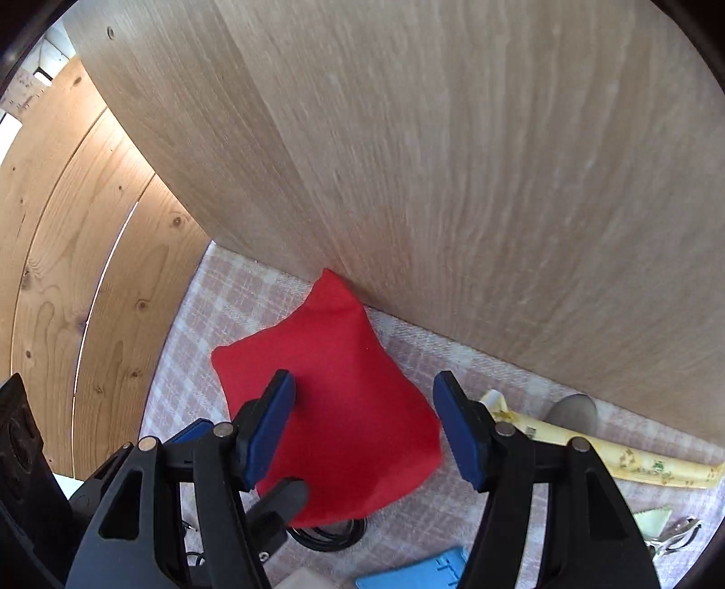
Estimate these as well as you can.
What distance is the spot at pixel [281, 190] from the camera at? Answer: I'd say 10.6 cm.
need distance the red pouch located at [345, 408] to the spot at pixel [203, 94] Answer: 13.8 cm
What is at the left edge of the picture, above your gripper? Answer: There are light brown wooden planks with knots in them.
From the camera's point of view, which is nearer: the red pouch located at [345, 408] or the spot at pixel [203, 94]? Answer: the spot at pixel [203, 94]
need distance the spot at pixel [423, 284] to the spot at pixel [281, 190] Answer: About 7.1 cm.
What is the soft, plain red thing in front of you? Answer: It looks like a small fabric pouch or cushion.
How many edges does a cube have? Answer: A cube has twelve edges.
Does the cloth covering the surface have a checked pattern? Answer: Yes, it does.
